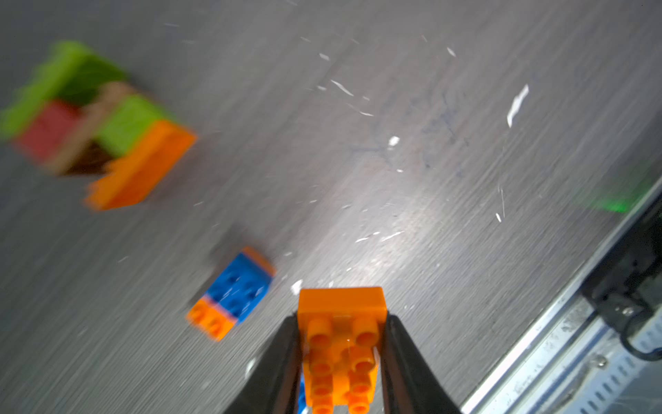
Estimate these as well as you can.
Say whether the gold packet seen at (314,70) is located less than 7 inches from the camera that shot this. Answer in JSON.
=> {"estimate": null}
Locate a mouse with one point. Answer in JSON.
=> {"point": null}
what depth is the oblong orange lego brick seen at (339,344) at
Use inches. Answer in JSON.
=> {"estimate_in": 3.2}
